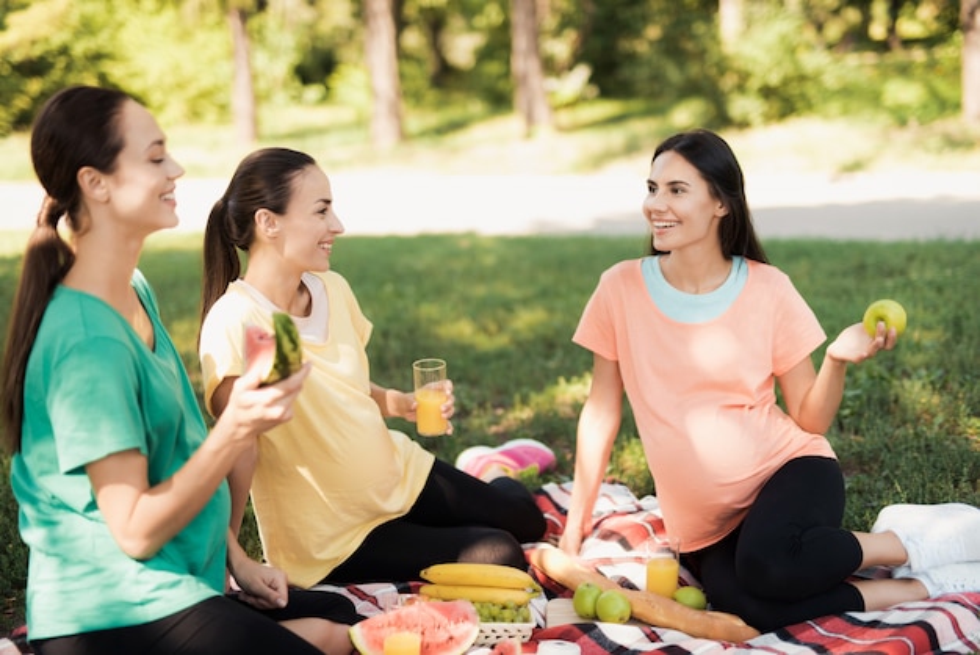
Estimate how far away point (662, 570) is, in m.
3.818
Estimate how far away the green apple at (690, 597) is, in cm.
377.3
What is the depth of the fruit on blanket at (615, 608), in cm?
363.3
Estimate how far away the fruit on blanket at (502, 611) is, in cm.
360.4
